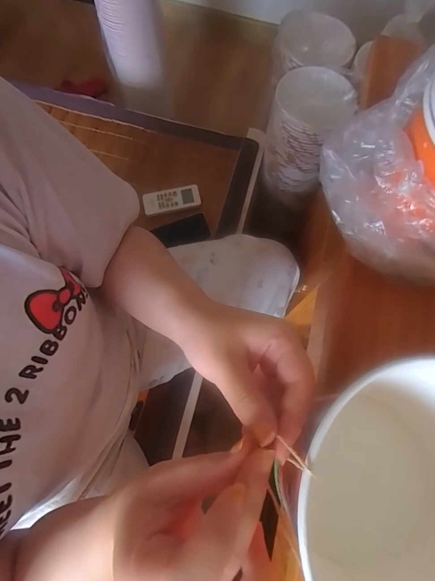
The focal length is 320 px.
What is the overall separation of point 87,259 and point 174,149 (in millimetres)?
560

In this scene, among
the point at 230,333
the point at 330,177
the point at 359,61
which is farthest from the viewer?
the point at 359,61

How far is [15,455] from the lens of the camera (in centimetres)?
26.5

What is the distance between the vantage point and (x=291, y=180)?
783 millimetres

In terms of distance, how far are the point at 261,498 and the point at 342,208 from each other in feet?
0.86

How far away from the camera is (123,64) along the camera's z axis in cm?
95.8

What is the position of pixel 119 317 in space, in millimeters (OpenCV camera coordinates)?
(-138, 37, 443)

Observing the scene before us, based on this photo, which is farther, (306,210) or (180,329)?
(306,210)

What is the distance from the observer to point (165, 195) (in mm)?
733

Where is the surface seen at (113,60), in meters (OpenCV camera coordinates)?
(-0.313, -0.694, 0.954)

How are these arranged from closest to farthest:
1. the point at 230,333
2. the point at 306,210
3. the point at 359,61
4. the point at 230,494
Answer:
1. the point at 230,494
2. the point at 230,333
3. the point at 359,61
4. the point at 306,210

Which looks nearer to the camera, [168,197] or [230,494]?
[230,494]

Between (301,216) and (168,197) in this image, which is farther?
(301,216)

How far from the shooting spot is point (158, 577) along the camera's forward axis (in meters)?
0.13

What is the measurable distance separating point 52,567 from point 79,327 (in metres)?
0.20

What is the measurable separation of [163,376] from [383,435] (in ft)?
1.23

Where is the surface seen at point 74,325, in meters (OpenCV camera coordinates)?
(-0.141, 0.034, 0.312)

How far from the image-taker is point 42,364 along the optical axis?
283mm

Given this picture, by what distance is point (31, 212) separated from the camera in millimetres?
240

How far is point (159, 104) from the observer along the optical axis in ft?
4.06

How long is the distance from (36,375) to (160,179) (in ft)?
1.94

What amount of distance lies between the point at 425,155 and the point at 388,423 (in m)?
0.23

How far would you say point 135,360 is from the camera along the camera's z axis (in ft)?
1.58
